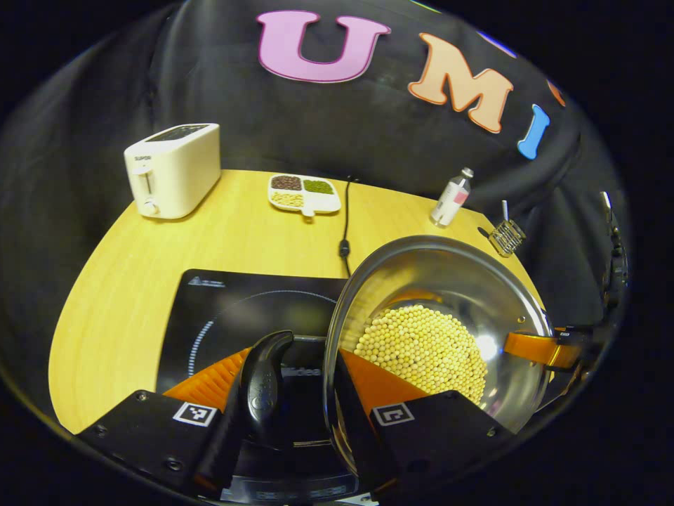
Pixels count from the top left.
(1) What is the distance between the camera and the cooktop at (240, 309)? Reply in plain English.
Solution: The cooktop at (240, 309) has a depth from the camera of 20.8 cm.
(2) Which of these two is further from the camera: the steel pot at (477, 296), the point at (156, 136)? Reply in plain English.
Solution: Of the two, the steel pot at (477, 296) and the point at (156, 136), the farther is the point at (156, 136).
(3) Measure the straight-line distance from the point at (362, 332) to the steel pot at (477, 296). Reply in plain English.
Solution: Measured in 3D, the distance from the point at (362, 332) to the steel pot at (477, 296) is 14.5 cm.
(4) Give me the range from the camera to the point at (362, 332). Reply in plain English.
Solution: Measured from the camera, the point at (362, 332) is 18.5 cm away.
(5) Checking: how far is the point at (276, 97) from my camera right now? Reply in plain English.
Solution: The image puts the point at (276, 97) at a depth of 41.8 cm.
